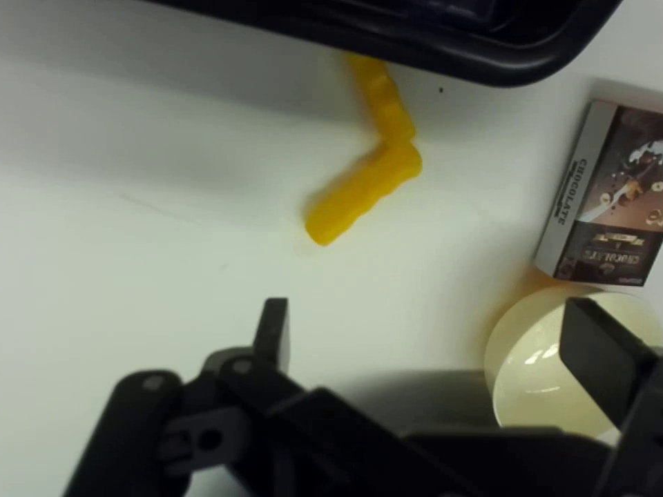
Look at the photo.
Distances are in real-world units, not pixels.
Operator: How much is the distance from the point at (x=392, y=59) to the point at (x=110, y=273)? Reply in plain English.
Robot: The distance from the point at (x=392, y=59) to the point at (x=110, y=273) is 13.0 centimetres.
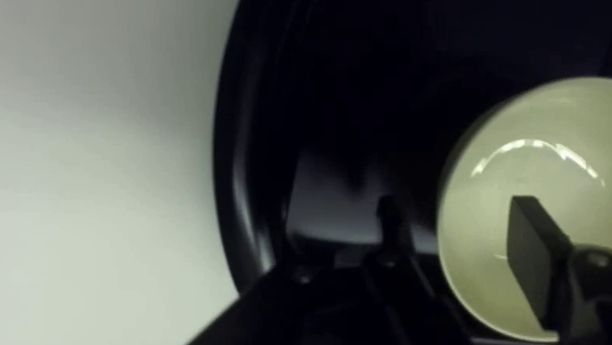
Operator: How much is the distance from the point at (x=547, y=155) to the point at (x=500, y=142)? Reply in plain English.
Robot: The distance from the point at (x=547, y=155) to the point at (x=500, y=142) is 1.6 centimetres.
